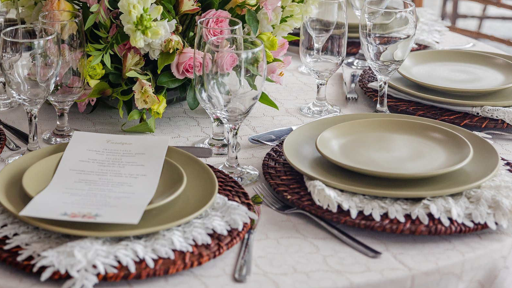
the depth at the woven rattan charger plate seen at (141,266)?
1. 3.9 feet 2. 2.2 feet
1
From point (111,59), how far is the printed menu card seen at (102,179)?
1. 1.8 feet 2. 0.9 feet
2
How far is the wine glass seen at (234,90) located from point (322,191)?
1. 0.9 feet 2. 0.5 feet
2
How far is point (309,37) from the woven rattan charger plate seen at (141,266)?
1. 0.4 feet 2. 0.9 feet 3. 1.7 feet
3
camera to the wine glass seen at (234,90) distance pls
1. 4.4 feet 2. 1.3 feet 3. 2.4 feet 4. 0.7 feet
1
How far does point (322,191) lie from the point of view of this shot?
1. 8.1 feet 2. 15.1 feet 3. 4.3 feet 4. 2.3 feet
3
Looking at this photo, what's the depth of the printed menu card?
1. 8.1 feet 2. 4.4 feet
2
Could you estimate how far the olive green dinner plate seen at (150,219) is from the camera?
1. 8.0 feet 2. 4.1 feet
2
